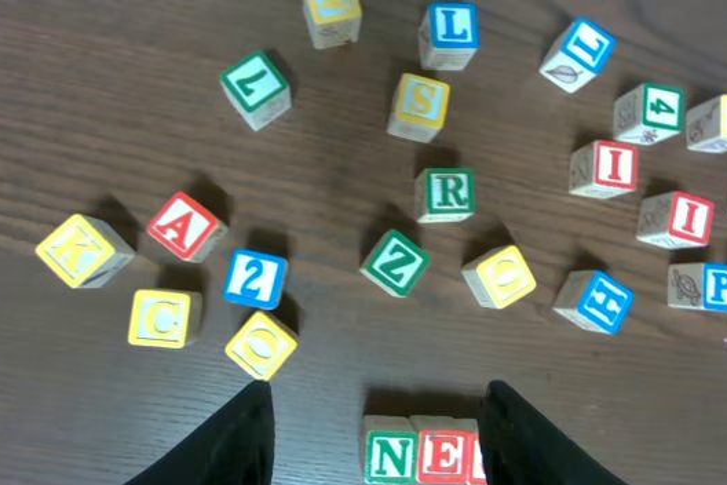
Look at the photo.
Input: Which is closer to the gripper's jaws: the yellow-faced cube at pixel 262,346, or the block at pixel 84,250?
Output: the yellow-faced cube
